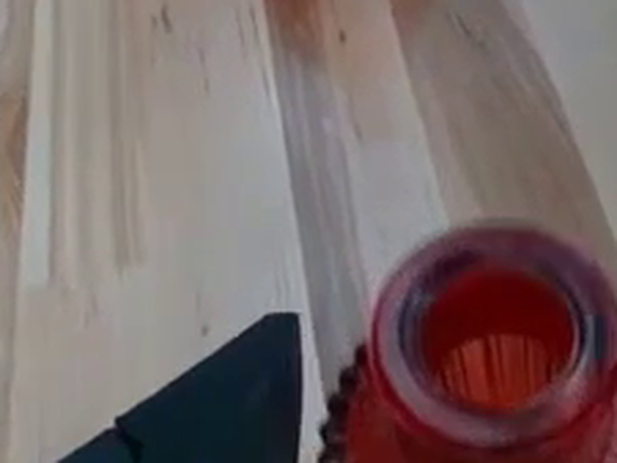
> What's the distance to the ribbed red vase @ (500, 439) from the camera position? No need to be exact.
10 cm.
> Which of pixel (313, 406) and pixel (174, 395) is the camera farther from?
Pixel (313, 406).
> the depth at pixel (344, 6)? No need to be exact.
32 cm.
